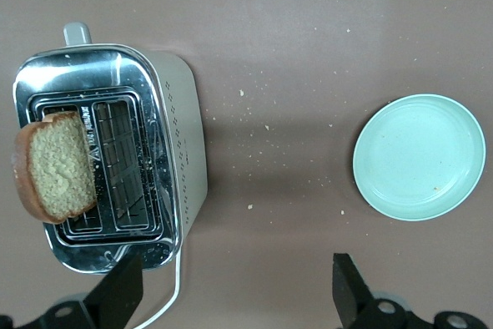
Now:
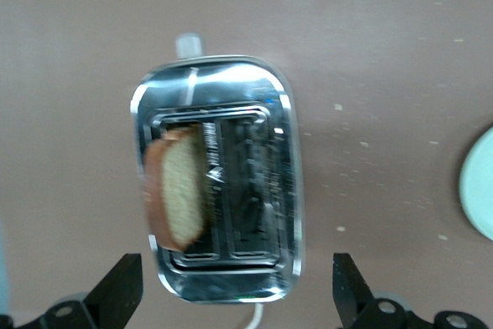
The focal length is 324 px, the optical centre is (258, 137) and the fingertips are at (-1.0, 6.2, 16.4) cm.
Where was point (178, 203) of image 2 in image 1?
[54, 180]
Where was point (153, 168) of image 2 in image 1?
[21, 147]
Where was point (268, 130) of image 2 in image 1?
[141, 113]
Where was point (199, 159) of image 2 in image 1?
[81, 141]
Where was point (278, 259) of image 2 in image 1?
[159, 230]
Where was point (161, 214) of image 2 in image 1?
[31, 189]
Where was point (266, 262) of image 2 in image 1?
[149, 234]
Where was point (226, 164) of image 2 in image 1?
[105, 145]
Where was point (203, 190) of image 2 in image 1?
[87, 169]
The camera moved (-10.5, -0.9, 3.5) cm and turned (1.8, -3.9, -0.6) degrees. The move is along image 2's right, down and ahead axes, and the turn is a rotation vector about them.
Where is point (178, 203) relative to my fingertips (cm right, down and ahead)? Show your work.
Match in image 1: (54, 180)
Lens distortion: small
With the camera's turn undone = (54, 180) rotated by (-1.8, 3.9, 0.6) degrees = (82, 187)
Parallax in x = 82 - 178 = -96 px
Pixels from centre = 82 - 258 = -176 px
Depth = (focal length * move right - pixels from centre * move ahead) / parallax = (324 * (-10.5) - (-176) * 3.5) / (-96) = (-3402 - (-616)) / (-96) = -2786 / (-96) = 29.0 cm
Right of the camera = (x - centre x) * depth / focal length = (178 - 258) * 29.0 / 324 = -7.2 cm
Down from the camera = (y - centre y) * depth / focal length = (203 - 137) * 29.0 / 324 = 5.9 cm
Offset = (right, down, depth) - fingertips = (-7.2, 5.9, 29.0) - (-1.0, 6.2, 16.4) = (-6.2, -0.3, 12.6) cm
Between the fingers? no
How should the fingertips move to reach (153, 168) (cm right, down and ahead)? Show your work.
Match in image 1: (21, 147)
Lens distortion: small
With the camera's turn undone = (21, 147) rotated by (-1.8, 3.9, 0.6) degrees = (53, 154)
Parallax in x = 53 - 153 = -100 px
Pixels from centre = 53 - 258 = -205 px
Depth = (focal length * move right - pixels from centre * move ahead) / parallax = (324 * (-10.5) - (-205) * 3.5) / (-100) = (-3402 - (-717.5)) / (-100) = -2684.5 / (-100) = 26.8 cm
Right of the camera = (x - centre x) * depth / focal length = (153 - 258) * 26.8 / 324 = -8.7 cm
Down from the camera = (y - centre y) * depth / focal length = (168 - 137) * 26.8 / 324 = 2.6 cm
Offset = (right, down, depth) - fingertips = (-8.7, 2.6, 26.8) - (-1.0, 6.2, 16.4) = (-7.7, -3.6, 10.4) cm
Between the fingers? no
